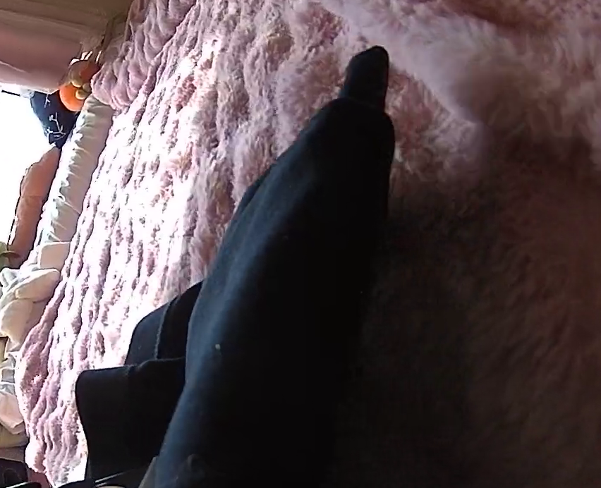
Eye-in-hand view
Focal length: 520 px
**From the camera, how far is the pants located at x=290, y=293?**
~8.5 centimeters

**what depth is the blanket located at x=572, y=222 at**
~11.1 centimeters

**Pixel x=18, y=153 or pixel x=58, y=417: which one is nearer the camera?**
pixel x=58, y=417

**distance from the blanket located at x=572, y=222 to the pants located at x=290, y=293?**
~7.1 centimeters

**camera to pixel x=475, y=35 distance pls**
~14.7 centimeters

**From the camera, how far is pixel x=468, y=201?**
~14.4 centimeters

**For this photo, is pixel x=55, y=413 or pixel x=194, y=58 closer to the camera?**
pixel x=194, y=58

